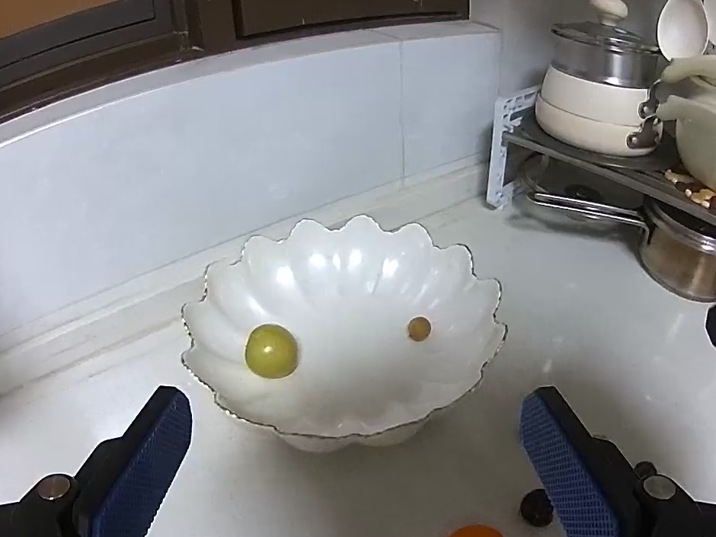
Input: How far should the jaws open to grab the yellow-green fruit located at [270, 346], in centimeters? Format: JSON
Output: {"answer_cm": 4.6}
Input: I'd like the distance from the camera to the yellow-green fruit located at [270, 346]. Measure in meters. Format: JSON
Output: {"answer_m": 0.393}
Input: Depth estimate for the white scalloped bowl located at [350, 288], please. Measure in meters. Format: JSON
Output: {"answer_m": 0.505}
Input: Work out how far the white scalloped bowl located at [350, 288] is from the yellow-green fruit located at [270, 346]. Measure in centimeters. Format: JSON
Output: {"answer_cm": 13.9}
